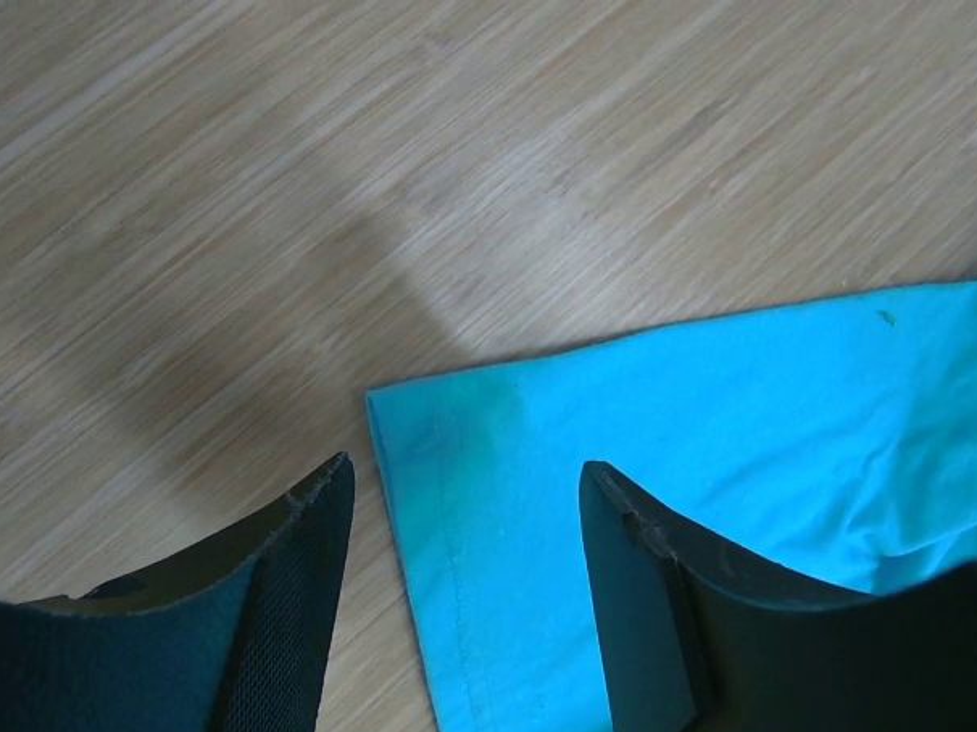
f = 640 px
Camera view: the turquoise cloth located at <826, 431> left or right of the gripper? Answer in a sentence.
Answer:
Relative to the gripper, the turquoise cloth located at <826, 431> is on the right.
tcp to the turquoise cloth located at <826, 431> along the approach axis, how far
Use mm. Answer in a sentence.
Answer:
Measured along the approach axis, the fingertips are short of the turquoise cloth located at <826, 431> by 49 mm.
